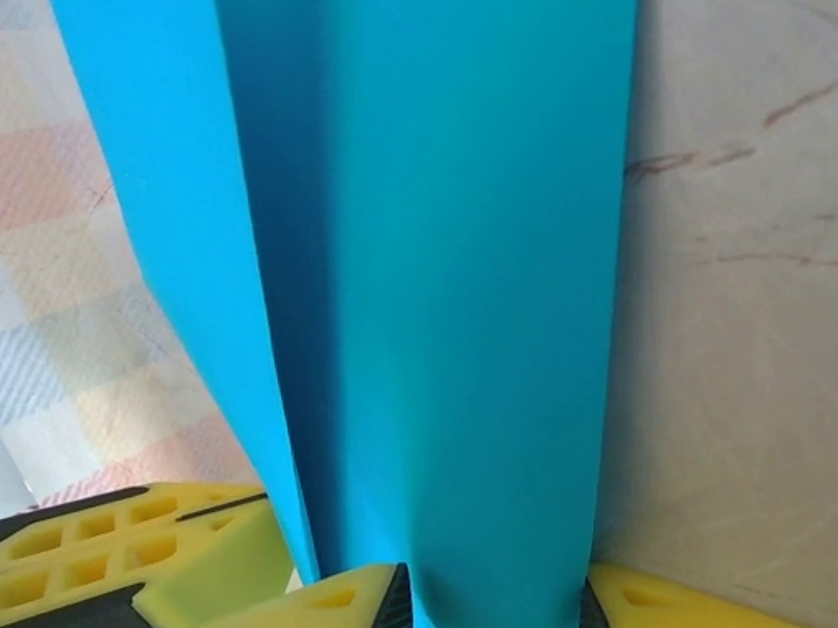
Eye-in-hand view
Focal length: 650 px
Are the gripper fingertips closer than 30 millimeters to the teal-blue paper sheet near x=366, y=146? (yes/no) Answer: No
